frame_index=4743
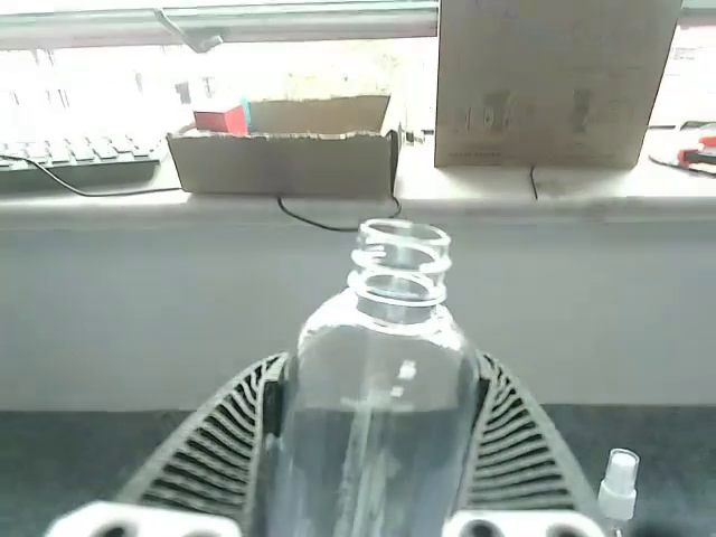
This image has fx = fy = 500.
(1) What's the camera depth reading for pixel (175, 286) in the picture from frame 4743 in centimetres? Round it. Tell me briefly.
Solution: Estimated at 51 cm.
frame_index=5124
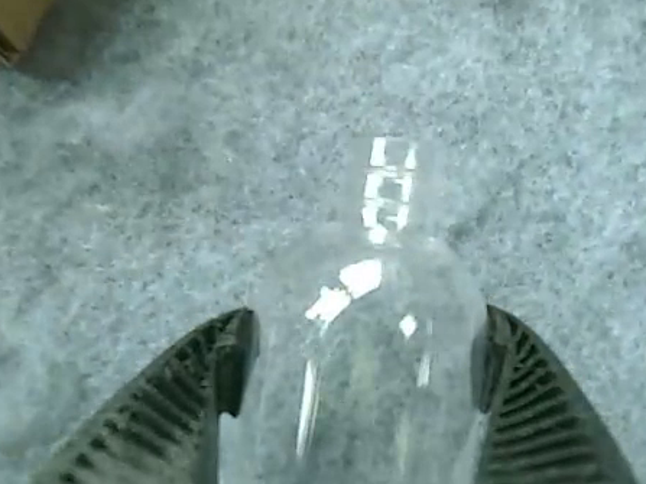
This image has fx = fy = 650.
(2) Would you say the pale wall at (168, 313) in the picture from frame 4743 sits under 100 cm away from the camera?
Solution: yes
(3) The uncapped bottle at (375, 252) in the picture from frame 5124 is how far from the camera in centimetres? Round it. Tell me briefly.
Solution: Around 13 cm.
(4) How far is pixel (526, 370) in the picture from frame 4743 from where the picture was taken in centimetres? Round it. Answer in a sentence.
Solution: I'd say 55 cm.
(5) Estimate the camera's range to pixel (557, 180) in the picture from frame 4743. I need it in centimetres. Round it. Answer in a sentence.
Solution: Pixel (557, 180) in the picture from frame 4743 sits about 45 cm away.
